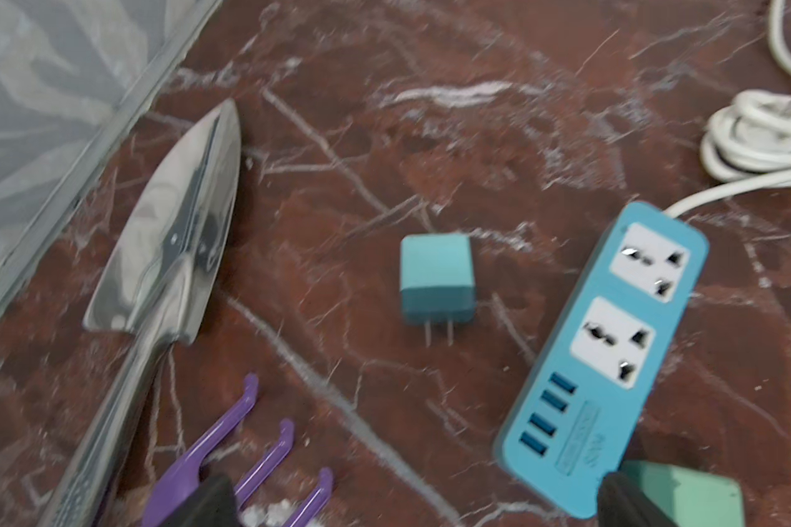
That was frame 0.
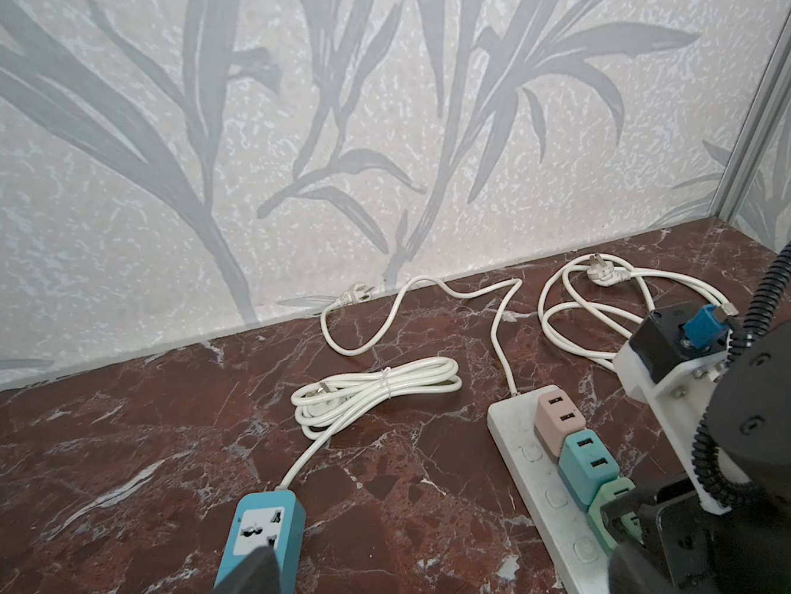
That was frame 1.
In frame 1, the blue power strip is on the left.
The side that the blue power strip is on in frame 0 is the right.
